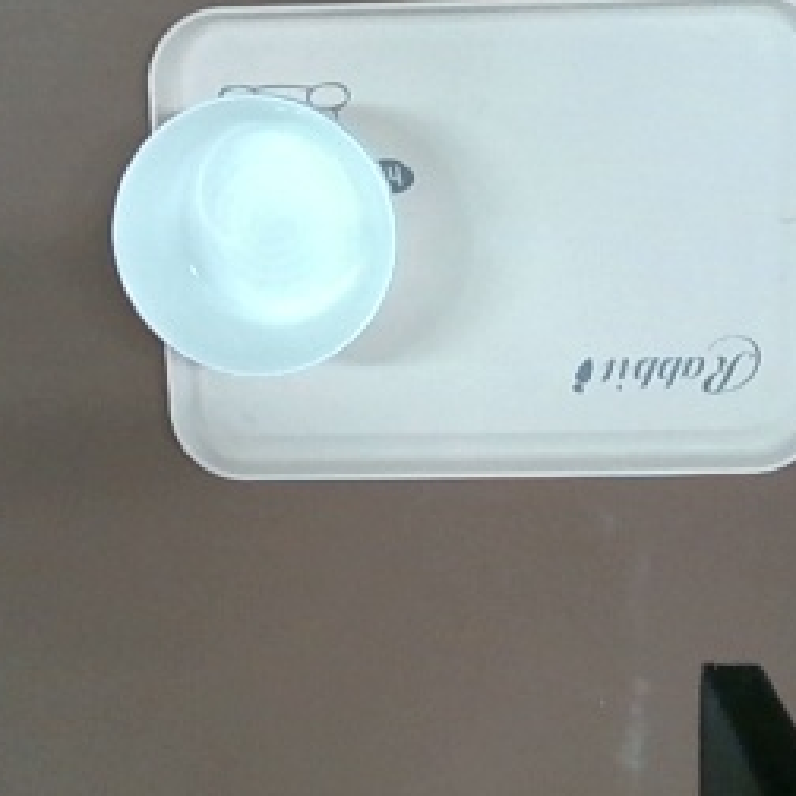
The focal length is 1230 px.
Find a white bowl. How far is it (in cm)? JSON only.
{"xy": [257, 238], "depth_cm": 55.1}
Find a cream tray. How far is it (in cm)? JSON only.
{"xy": [664, 219], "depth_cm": 55.6}
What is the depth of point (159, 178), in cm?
52.7
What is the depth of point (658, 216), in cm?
55.6
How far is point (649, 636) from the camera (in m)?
0.59
